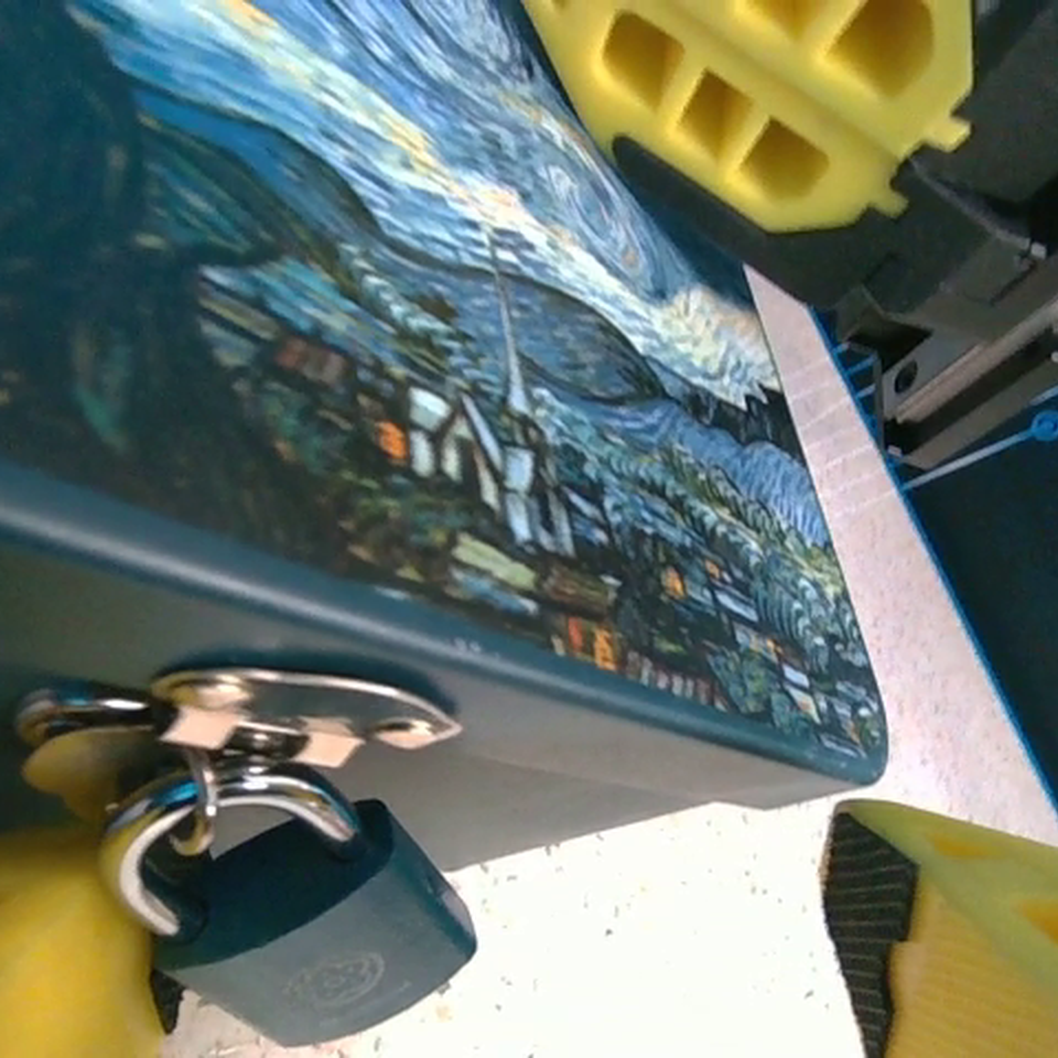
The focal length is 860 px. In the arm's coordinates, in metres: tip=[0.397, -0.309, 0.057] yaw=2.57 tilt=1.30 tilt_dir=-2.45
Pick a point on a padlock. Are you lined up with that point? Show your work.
Padlock: at (311, 940)
Where the gripper would land if lowered vertically: (509, 842)
Offset right in the picture ≈ -0.022 m
Offset up in the picture ≈ -0.014 m
Picture right, in the arm's axes = (cos(yaw), sin(yaw)) = (cos(2.57), sin(2.57)) = (-0.841, 0.541)
Picture up, in the arm's axes = (-sin(yaw), cos(yaw)) = (-0.541, -0.841)
Move = offset right × picture right + offset up × picture up = -0.022 × (-0.841, 0.541) + (-0.014) × (-0.541, -0.841) = (0.026, 0.000) m
Target = tip + move = (0.397, -0.309) + (0.026, 0.000) = (0.423, -0.309) m
Distance to move = √(0.026² + 0.000²) = 0.026 m
Lined up (within 0.02 m)? 0.026 ≥ 0.02, so no
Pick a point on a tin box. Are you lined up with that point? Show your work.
Tin box: at (452, 419)
Where the gripper would land if lowered vertically: (509, 842)
Offset right in the picture ≈ -0.039 m
Offset up in the picture ≈ 0.016 m
Picture right, in the arm's axes = (cos(yaw), sin(yaw)) = (cos(2.57), sin(2.57)) = (-0.841, 0.541)
Picture up, in the arm's axes = (-sin(yaw), cos(yaw)) = (-0.541, -0.841)
Move = offset right × picture right + offset up × picture up = -0.039 × (-0.841, 0.541) + 0.016 × (-0.541, -0.841) = (0.024, -0.035) m
Target = tip + move = (0.397, -0.309) + (0.024, -0.035) = (0.421, -0.344) m
Distance to move = √(0.024² + (-0.035)²) = 0.042 m
Lined up (within 0.02 m)? 0.042 ≥ 0.02, so no
